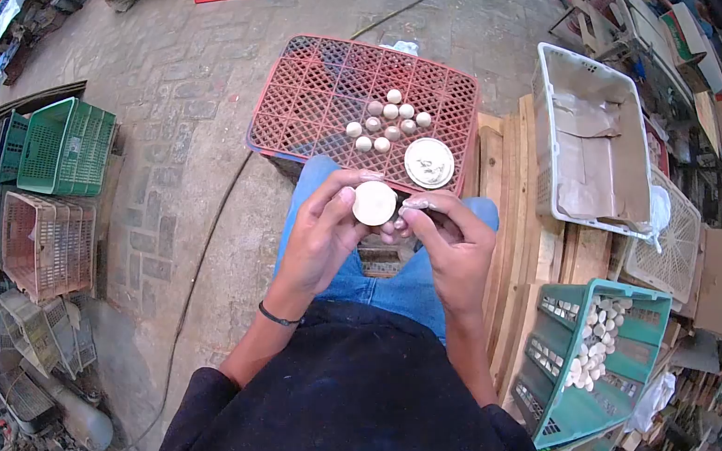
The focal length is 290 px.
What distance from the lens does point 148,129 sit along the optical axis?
1.02m

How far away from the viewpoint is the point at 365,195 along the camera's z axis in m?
0.25

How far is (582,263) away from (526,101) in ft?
1.71

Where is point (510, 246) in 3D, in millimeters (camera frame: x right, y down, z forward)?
(474, 58, 821)

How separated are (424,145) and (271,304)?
55.8cm

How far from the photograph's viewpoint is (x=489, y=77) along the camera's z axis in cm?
105.6

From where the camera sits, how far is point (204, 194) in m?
1.04

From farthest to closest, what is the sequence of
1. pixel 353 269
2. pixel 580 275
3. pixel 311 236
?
1. pixel 580 275
2. pixel 353 269
3. pixel 311 236

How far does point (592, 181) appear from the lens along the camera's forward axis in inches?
24.71

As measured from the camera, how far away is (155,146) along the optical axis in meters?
1.03

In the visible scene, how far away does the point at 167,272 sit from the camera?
104.9 cm

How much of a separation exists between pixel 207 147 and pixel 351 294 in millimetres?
944

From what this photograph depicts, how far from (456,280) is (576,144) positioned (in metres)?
0.75

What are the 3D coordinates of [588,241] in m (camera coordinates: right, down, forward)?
(0.654, 0.028, 0.637)

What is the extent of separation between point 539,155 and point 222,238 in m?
1.12

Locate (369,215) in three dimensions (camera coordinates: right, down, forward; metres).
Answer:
(0.007, -0.009, 0.254)

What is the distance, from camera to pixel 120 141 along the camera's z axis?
1.02m

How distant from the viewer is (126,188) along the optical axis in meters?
1.04

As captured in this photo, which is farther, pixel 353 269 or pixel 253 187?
pixel 253 187

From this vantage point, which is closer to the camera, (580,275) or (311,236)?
(311,236)

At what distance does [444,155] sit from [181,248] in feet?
3.49

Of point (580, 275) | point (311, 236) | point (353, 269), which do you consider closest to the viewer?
point (311, 236)

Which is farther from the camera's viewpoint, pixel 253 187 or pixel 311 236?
pixel 253 187
